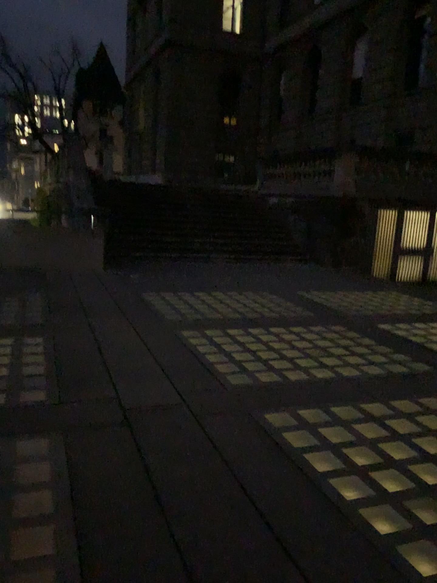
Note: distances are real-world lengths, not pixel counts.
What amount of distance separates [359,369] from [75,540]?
2985 millimetres

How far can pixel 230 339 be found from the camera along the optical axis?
4.93m

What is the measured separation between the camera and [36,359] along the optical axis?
13.4 feet

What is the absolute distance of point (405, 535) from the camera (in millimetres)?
2193

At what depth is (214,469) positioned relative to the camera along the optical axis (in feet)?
8.55

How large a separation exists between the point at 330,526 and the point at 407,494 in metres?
0.53

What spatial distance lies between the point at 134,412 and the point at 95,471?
0.73 m

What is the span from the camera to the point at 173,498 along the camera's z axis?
2.33 m

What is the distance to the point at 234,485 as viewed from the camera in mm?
2471

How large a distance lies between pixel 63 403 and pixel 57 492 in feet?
3.39

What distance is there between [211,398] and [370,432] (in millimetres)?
1124

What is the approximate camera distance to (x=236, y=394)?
3652mm

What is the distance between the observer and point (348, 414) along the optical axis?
11.2 ft

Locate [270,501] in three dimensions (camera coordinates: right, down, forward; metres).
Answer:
(0.26, 1.06, 2.36)

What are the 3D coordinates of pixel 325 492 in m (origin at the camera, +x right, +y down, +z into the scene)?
(0.55, 1.06, 2.47)

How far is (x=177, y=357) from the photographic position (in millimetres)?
4371

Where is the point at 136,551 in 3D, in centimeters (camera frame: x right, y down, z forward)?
(-33, 109, 198)
